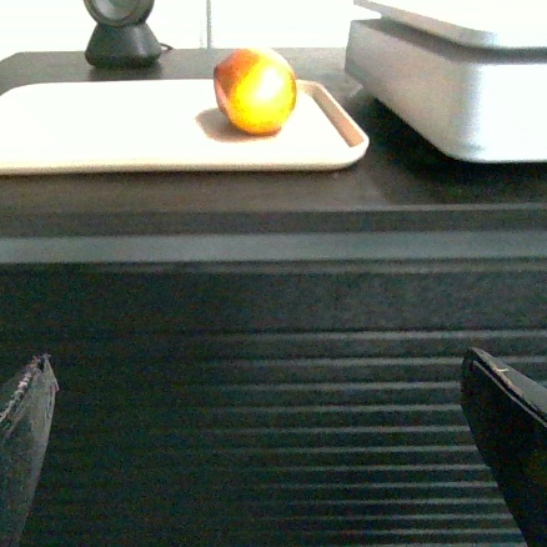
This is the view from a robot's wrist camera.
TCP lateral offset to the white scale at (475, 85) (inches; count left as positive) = -5.5
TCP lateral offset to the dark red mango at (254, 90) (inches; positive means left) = -1.0
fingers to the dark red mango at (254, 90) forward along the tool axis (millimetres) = 302
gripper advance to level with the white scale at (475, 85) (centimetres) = 21.2
